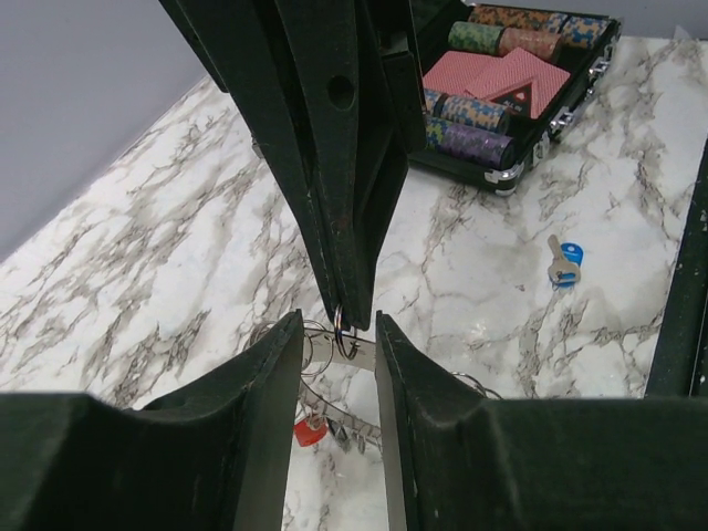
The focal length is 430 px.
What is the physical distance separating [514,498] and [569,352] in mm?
349

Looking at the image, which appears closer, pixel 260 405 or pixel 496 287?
pixel 260 405

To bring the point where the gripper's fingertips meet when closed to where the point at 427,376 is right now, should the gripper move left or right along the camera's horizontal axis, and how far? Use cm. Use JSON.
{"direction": "right", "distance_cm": 2.1}

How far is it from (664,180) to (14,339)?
0.698 metres

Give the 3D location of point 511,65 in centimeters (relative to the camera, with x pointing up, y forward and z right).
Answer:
(24.3, 51.1, 18.4)

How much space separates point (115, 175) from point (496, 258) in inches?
21.17

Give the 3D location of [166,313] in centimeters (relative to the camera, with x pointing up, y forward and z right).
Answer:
(-4.5, 44.9, -19.8)

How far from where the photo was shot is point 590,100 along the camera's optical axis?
1.637 ft

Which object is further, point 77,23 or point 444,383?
point 77,23

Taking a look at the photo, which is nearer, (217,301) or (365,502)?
(365,502)

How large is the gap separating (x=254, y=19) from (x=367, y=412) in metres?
0.296

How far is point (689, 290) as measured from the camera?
0.351 m

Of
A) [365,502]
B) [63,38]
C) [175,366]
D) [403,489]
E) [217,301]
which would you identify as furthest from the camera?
[63,38]

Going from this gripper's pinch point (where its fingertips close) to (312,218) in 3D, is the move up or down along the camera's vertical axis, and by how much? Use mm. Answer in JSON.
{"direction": "up", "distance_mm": 36}

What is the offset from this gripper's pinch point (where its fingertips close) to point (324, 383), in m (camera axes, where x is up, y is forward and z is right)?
(-0.077, 0.219, -0.021)

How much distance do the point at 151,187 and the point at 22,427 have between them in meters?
0.617

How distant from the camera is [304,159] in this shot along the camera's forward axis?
0.460 feet

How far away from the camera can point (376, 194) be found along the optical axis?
6.71 inches

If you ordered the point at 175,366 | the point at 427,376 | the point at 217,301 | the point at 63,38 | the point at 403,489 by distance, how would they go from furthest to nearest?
1. the point at 63,38
2. the point at 217,301
3. the point at 175,366
4. the point at 427,376
5. the point at 403,489

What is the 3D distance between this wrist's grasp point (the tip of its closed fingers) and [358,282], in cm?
1.6

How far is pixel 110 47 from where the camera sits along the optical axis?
0.605 m

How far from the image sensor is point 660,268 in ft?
1.192

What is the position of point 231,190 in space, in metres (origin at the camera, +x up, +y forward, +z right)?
(0.100, 0.542, -0.157)

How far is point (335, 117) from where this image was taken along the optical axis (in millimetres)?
131

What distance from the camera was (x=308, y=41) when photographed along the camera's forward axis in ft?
0.393

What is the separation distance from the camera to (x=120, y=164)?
0.633 m

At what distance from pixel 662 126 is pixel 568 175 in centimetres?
12.0
